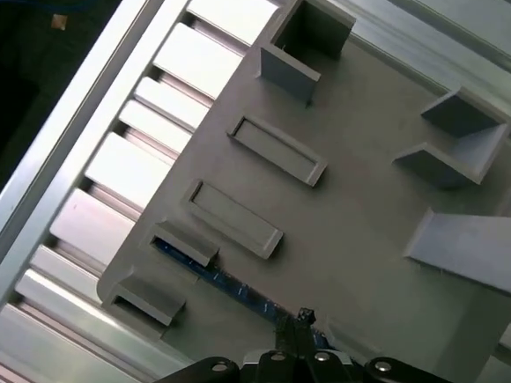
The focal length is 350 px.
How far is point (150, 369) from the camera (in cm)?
20.4
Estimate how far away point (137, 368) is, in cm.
20.4
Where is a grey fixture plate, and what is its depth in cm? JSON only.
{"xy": [338, 265], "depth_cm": 20.3}
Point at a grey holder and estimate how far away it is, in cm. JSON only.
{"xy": [479, 127], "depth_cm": 18.3}
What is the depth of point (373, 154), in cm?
20.5
